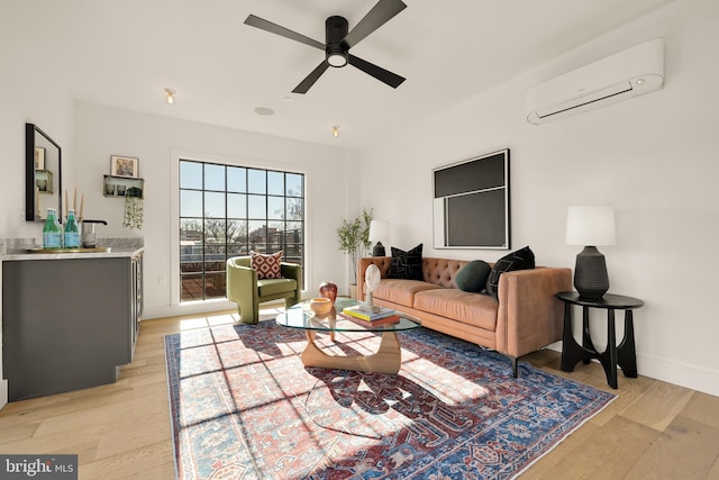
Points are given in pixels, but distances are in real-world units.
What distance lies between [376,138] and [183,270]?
355 cm

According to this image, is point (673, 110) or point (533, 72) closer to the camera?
point (673, 110)

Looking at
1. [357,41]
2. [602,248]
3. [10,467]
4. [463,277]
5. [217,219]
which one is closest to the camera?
[10,467]

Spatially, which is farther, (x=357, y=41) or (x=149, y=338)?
(x=149, y=338)

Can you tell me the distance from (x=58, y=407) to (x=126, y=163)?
3041 mm

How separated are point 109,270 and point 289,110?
107 inches

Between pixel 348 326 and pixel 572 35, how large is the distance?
2.92 m

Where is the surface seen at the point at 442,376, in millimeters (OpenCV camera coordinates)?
(617, 1015, 2434)

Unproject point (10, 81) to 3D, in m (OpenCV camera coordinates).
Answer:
(-2.43, -1.10, 2.27)

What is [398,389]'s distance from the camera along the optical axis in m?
2.21

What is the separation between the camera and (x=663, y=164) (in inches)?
93.6

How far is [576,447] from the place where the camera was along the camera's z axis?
1609 mm

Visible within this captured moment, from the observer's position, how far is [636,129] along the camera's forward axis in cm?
252

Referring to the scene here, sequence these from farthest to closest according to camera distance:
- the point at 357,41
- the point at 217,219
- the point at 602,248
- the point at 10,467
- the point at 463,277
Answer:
the point at 217,219
the point at 463,277
the point at 602,248
the point at 357,41
the point at 10,467

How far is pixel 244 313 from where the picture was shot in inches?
152

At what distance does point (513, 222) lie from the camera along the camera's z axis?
11.1ft

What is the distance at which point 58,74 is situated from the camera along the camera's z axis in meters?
3.12

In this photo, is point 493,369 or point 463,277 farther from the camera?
point 463,277

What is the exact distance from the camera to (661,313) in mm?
2387

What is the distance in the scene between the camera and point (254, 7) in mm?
2295

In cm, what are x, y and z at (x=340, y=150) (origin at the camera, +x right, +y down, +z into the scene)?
(-33, -160, 581)

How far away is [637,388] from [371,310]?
1898 mm

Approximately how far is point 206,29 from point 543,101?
2876 millimetres
